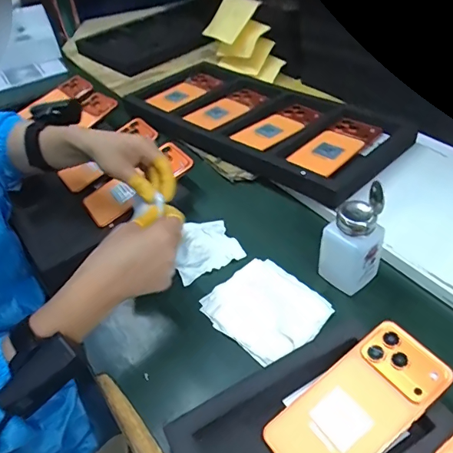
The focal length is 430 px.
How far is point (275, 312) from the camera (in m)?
0.483
